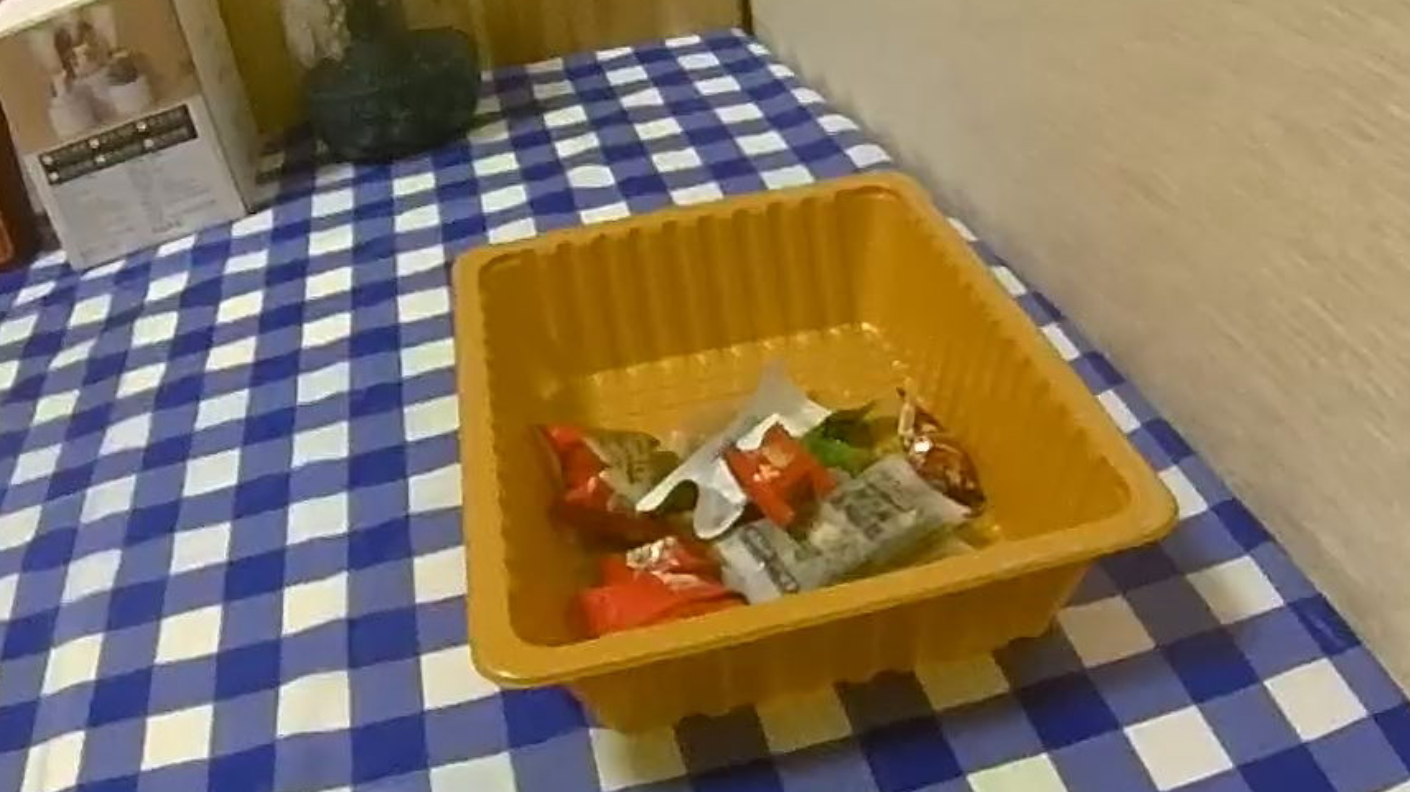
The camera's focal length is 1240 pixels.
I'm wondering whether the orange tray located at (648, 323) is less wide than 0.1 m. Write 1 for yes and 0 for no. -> 0
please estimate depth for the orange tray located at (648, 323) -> Depth: 0.566 m.
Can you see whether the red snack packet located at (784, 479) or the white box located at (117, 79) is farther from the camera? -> That's the white box.
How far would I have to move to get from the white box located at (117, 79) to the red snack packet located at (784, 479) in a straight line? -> That's roughly 0.547 m.
